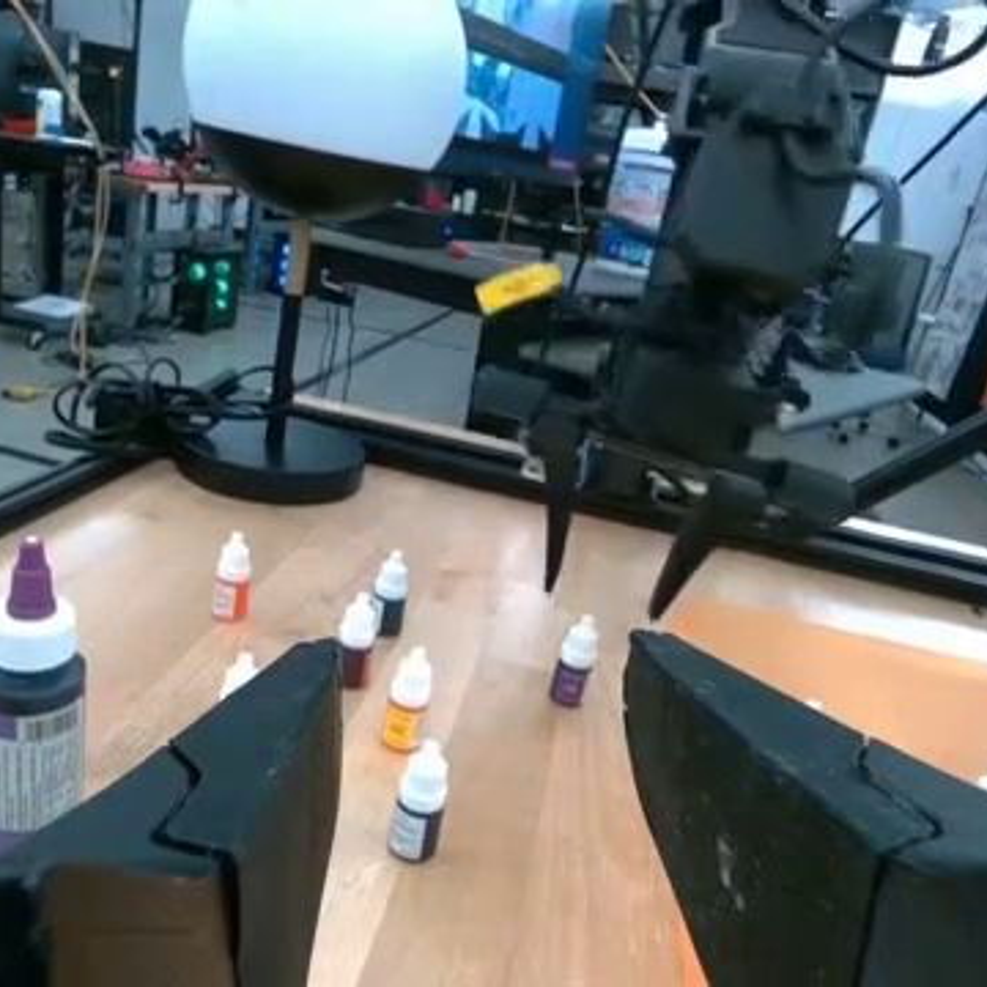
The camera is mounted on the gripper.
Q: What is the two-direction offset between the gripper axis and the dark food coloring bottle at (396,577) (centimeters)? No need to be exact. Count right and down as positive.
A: (-1, 15)
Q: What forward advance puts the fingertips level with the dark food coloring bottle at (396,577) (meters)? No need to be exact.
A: 0.36
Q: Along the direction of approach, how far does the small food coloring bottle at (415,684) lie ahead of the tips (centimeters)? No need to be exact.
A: 25
